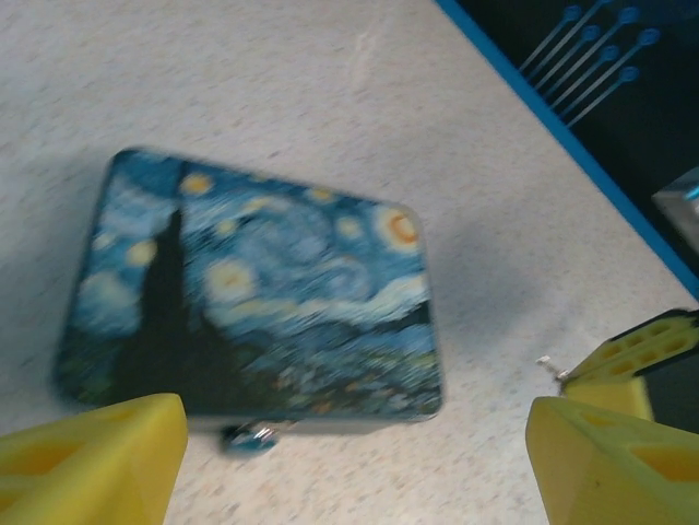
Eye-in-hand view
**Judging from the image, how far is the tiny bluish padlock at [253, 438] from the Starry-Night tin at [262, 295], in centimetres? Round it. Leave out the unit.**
7

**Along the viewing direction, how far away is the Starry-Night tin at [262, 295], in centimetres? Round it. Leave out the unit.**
20

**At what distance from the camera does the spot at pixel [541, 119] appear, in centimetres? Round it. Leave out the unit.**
60

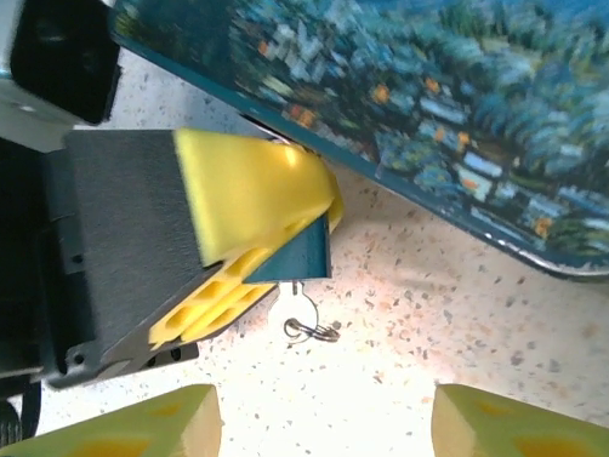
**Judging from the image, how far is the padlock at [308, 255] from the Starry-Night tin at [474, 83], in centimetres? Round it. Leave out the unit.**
6

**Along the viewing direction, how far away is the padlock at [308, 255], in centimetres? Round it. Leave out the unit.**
13

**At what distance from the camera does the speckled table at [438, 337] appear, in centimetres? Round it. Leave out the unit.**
15

